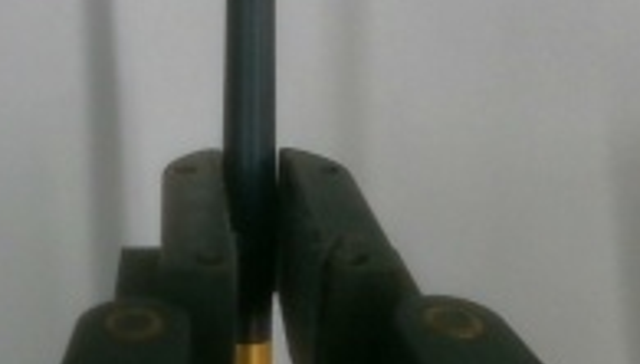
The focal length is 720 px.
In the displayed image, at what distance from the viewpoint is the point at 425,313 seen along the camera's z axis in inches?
2.90

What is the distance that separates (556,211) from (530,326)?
3.0 cm

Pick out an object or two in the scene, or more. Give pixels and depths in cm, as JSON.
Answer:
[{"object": "dark brush", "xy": [251, 14], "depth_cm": 9.0}]

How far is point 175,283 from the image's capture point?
71 millimetres

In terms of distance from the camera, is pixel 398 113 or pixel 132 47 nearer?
pixel 132 47

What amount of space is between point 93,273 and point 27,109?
0.041 meters

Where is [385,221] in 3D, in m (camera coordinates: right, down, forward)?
(0.015, 0.010, 0.183)

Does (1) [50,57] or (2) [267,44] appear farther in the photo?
(1) [50,57]

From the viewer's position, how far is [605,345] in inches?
8.03

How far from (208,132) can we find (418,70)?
0.182ft

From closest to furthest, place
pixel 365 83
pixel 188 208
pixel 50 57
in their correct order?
pixel 188 208
pixel 50 57
pixel 365 83

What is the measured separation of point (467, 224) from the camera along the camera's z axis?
0.190 metres

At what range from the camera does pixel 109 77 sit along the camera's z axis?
160mm

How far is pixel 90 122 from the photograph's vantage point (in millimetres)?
159

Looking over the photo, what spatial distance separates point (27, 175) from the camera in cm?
15.4

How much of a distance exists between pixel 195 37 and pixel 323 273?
0.105 metres

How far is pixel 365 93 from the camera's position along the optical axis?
181mm

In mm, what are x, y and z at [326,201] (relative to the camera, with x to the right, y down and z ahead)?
(0, 2, 87)
